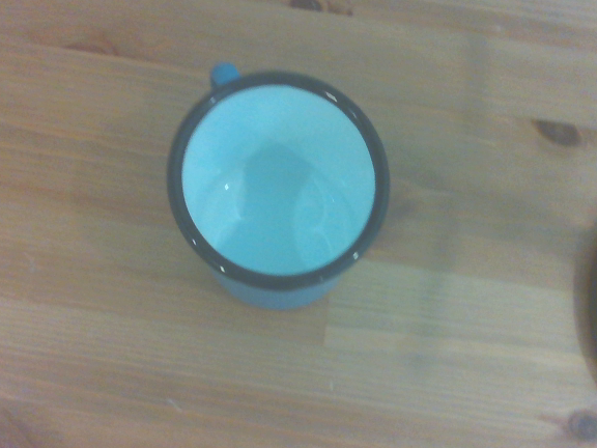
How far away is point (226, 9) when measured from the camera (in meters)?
0.36

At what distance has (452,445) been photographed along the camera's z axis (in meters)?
0.30

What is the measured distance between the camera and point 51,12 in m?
0.36

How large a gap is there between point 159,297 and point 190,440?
0.235ft

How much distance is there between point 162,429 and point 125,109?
0.559ft

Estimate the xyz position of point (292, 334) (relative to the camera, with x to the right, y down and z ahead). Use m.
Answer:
(-0.003, 0.056, 0.316)

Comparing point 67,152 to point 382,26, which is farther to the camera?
point 382,26

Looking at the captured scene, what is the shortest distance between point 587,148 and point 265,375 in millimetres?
216

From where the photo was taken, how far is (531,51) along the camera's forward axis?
0.37 metres

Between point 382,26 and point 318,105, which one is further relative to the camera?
point 382,26

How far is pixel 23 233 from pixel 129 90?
0.313 ft

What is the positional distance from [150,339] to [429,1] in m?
0.25

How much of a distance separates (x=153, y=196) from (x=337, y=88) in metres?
0.12

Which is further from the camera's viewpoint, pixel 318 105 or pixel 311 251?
pixel 311 251

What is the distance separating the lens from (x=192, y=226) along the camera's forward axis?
246 millimetres

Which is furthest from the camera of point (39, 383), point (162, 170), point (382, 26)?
point (382, 26)

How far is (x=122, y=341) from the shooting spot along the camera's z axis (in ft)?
1.02

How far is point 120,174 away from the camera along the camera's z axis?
1.098 ft

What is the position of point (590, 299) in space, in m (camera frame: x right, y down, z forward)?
(0.152, 0.039, 0.329)

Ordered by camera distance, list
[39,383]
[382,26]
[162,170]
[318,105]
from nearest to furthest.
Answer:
[318,105], [39,383], [162,170], [382,26]

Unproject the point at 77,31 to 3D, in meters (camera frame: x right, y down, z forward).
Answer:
(-0.124, -0.108, 0.357)

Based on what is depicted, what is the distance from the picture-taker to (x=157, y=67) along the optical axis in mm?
353

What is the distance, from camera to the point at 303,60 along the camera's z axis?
35.9cm
